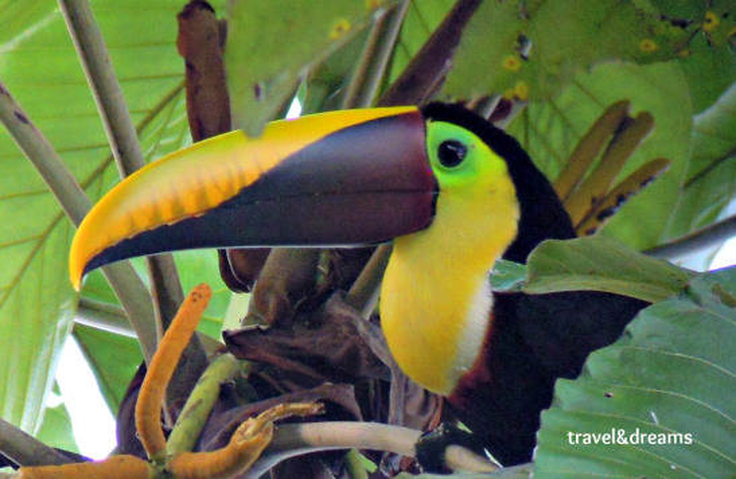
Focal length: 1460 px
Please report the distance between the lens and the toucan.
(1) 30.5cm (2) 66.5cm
2
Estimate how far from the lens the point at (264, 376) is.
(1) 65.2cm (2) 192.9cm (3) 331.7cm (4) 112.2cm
1
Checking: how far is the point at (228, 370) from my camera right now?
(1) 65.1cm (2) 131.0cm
1
